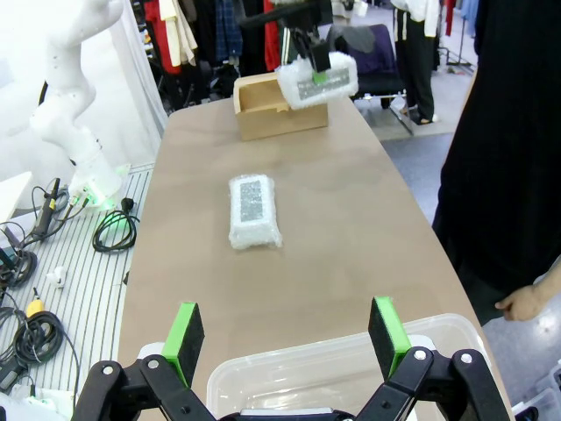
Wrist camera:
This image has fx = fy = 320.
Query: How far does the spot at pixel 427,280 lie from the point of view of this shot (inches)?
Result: I'd estimate 19.4in.
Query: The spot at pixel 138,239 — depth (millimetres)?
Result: The depth is 641mm.
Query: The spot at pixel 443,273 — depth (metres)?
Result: The spot at pixel 443,273 sits about 0.497m away.
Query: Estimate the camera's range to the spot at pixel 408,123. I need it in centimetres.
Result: Close to 243.8cm.
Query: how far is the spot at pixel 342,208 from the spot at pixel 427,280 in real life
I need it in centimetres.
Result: That's roughly 22.3cm.
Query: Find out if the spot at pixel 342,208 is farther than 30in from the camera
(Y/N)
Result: N.
